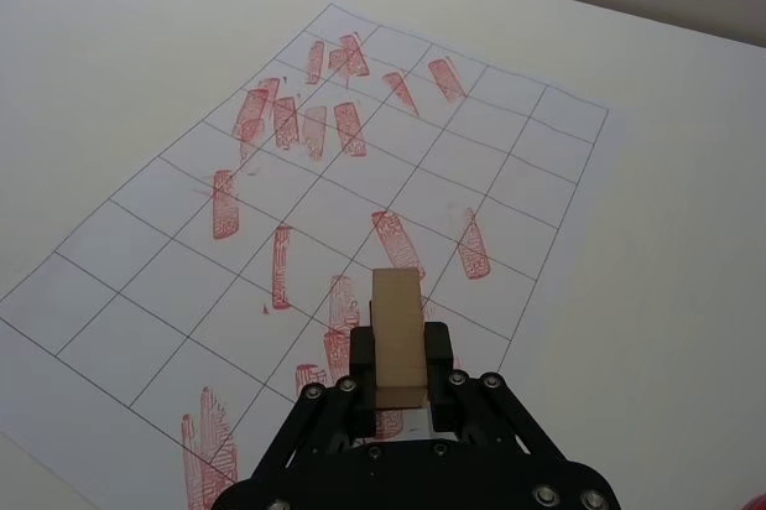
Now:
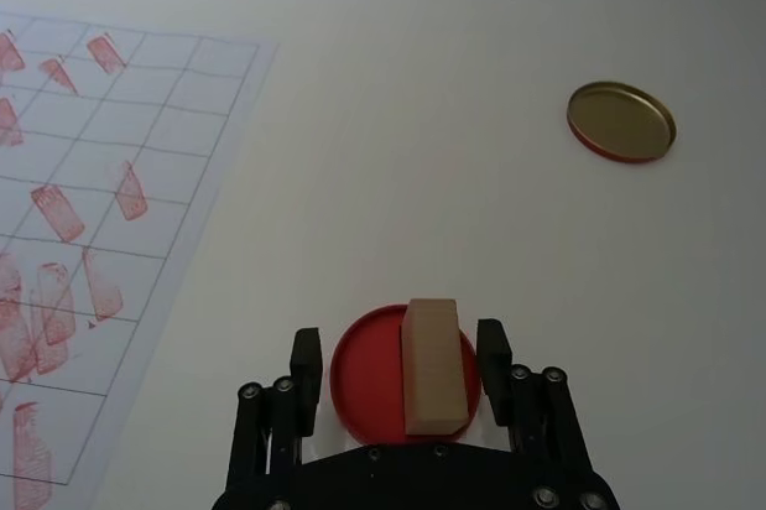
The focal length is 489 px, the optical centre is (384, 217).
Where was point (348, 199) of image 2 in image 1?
[719, 329]
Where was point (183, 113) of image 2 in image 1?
[529, 167]
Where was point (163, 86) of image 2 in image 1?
[507, 130]
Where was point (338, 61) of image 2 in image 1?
[701, 151]
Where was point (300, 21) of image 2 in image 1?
[655, 92]
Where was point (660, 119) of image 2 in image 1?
out of view
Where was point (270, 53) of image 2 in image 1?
[622, 122]
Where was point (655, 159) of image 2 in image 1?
out of view
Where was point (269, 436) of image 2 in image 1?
on the gripper
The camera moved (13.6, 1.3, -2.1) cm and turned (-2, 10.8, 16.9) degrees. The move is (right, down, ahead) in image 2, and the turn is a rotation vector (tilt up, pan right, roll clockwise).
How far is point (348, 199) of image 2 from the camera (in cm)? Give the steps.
Same point in image 1: (719, 329)
Lens distortion: small
With the camera's turn undone = (719, 329) rotated by (2, -10.8, -16.9) degrees = (611, 222)
Parallax in x = 611 - 348 = 263 px
Pixels from centre = 611 - 384 = 227 px
Depth = (focal length · move right - pixels from centre · move ahead) / parallax = (489 · 13.6 - 227 · (-2.1)) / 263 = (6650.4 - (-476.7)) / 263 = 7127.1 / 263 = 27.1 cm
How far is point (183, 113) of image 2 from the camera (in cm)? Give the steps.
Same point in image 1: (529, 167)
Lens distortion: small
With the camera's turn undone = (529, 167) rotated by (2, -10.8, -16.9) degrees = (412, 126)
Parallax in x = 412 - 183 = 229 px
Pixels from centre = 412 - 384 = 28 px
Depth = (focal length · move right - pixels from centre · move ahead) / parallax = (489 · 13.6 - 28 · (-2.1)) / 229 = (6650.4 - (-58.8)) / 229 = 6709.2 / 229 = 29.3 cm
